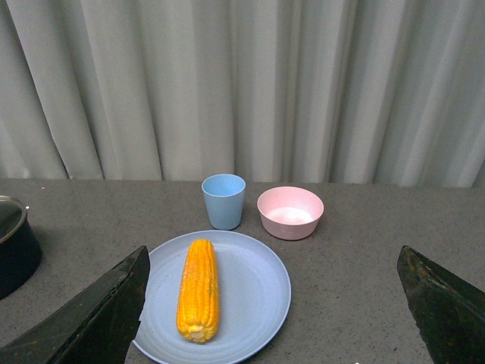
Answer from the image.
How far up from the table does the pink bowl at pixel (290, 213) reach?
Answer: 1.7 inches.
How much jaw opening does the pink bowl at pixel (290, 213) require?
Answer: 4.4 inches.
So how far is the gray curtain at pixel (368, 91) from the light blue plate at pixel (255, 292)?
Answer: 17.9 inches.
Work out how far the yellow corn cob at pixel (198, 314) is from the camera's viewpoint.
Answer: 13.6 inches.
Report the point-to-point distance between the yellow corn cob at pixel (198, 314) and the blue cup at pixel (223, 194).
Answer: 10.3 inches.
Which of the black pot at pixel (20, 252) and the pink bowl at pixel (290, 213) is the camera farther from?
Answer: The pink bowl.
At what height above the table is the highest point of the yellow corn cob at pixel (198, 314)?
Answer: 2.0 inches.
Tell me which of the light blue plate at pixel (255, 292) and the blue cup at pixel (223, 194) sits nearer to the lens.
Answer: The light blue plate.
